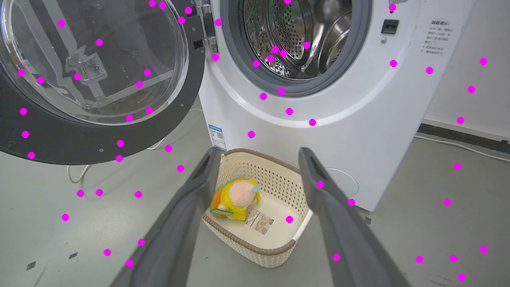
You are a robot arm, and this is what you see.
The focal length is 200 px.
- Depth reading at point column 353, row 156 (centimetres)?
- approx. 47.1 cm
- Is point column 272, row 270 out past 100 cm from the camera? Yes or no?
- no
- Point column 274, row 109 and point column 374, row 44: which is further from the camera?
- point column 274, row 109
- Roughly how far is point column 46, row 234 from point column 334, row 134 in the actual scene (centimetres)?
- approx. 92.7 cm
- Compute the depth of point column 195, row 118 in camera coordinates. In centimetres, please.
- approx. 110.5 cm
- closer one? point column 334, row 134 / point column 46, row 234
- point column 334, row 134
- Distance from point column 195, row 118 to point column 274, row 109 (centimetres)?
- approx. 67.6 cm
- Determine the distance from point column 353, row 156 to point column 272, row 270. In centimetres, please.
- approx. 34.5 cm
